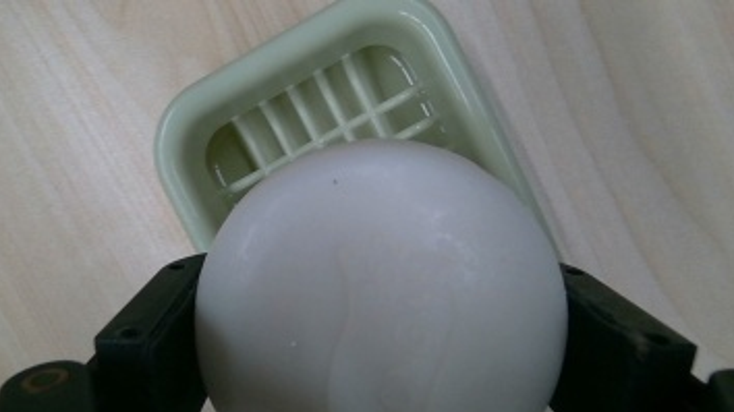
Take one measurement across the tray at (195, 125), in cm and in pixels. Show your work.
Actual span ≈ 8.5 cm
Opposite edges: (156, 136), (488, 106)
Span in the image = √((488 - 156)² + (136 - 106)²) = 333 px
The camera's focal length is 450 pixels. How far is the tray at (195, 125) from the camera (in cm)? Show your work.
Depth = focal length × actual span / span in the image = 450 × 8.5 / 333 = 11.5 cm
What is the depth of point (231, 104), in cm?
11.9
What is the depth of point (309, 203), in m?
0.07
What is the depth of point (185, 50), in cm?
14.6
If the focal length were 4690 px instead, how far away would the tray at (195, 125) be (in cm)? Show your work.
Depth = focal length × actual span / span in the image = 4690 × 8.5 / 333 = 119.7 cm
